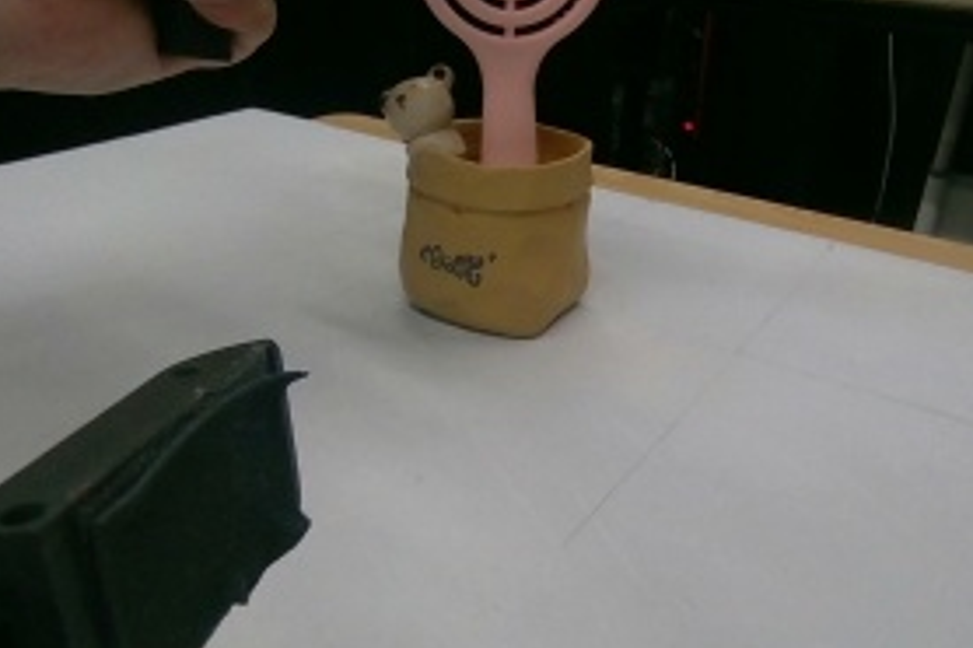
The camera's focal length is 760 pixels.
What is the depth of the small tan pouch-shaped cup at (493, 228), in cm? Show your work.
Physical span ≈ 7.4 cm
Edges: (406, 220), (581, 236)
Apparent span = √((581 - 406)² + (236 - 220)²) = 176 px
Depth = focal length × physical span / apparent span = 760 × 7.4 / 176 = 32.0 cm
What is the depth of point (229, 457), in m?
0.074
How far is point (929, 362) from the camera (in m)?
0.319
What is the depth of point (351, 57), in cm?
139.8
